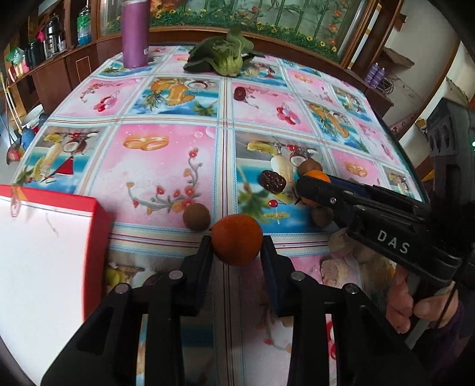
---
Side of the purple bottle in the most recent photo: right.
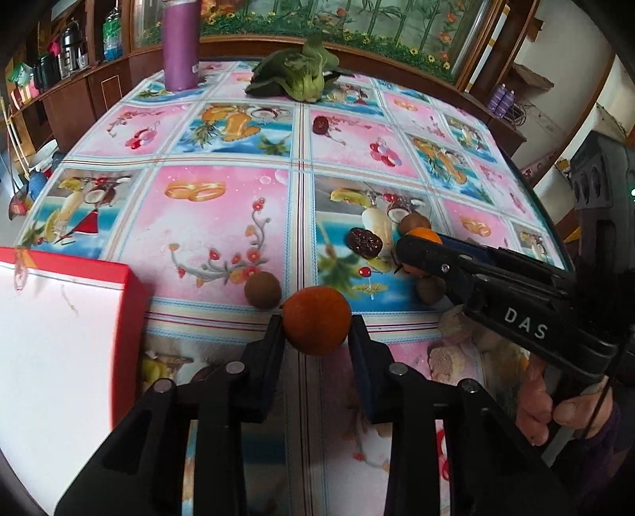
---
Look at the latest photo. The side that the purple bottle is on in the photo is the right.
